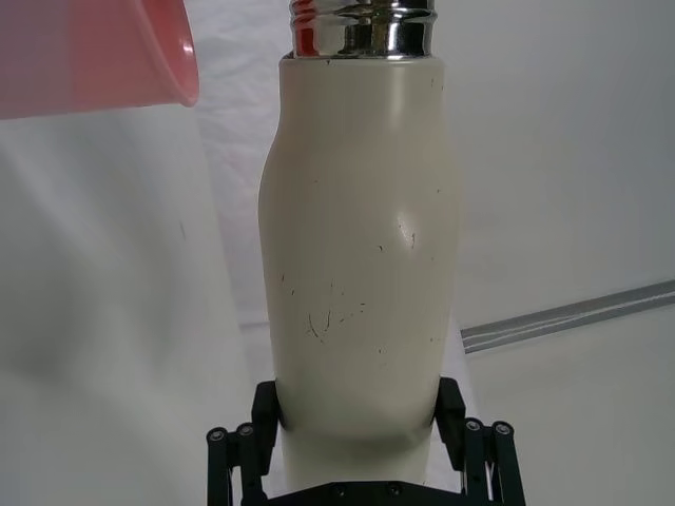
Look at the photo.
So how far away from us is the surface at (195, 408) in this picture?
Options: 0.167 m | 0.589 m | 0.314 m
0.314 m
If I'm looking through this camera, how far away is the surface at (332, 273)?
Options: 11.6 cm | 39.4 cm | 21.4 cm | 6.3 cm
11.6 cm
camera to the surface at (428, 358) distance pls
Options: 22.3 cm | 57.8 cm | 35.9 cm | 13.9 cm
13.9 cm
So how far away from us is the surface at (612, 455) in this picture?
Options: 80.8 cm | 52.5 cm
80.8 cm
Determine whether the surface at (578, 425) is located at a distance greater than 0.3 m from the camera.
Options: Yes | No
Yes
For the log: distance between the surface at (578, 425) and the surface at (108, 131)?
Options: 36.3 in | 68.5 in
36.3 in
